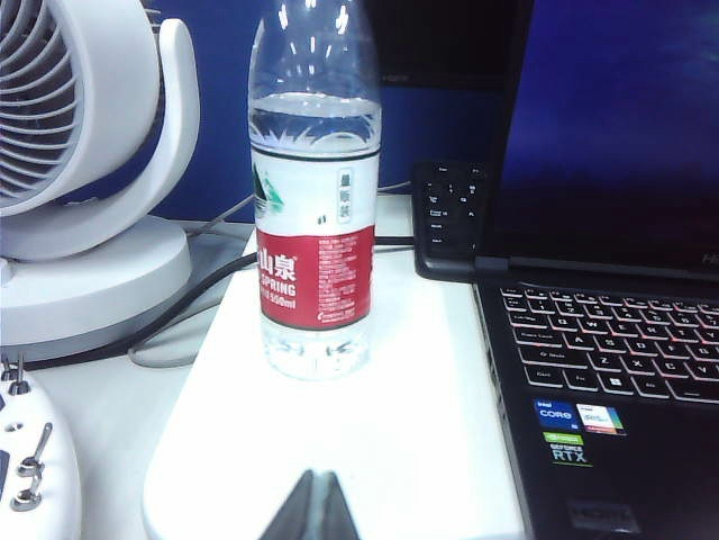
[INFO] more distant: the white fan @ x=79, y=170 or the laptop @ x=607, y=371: white fan
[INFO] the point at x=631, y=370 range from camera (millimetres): 280
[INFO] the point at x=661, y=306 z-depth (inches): 14
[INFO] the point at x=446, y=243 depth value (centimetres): 41
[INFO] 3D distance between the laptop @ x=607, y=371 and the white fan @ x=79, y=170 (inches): 13
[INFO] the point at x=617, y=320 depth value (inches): 13
